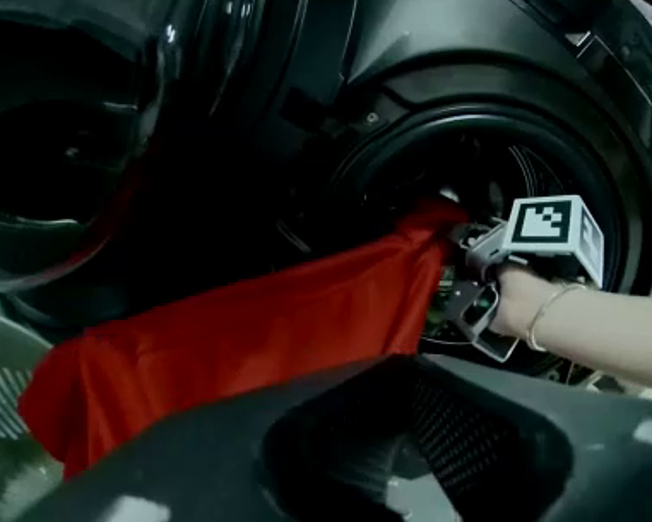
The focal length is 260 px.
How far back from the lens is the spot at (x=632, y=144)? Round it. 5 in.
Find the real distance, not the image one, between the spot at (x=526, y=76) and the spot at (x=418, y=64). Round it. 4 in.
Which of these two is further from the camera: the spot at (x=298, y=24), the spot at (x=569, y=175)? The spot at (x=569, y=175).
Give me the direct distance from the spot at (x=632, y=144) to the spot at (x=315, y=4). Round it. 13 in.
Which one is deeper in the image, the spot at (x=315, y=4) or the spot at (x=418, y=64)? The spot at (x=418, y=64).
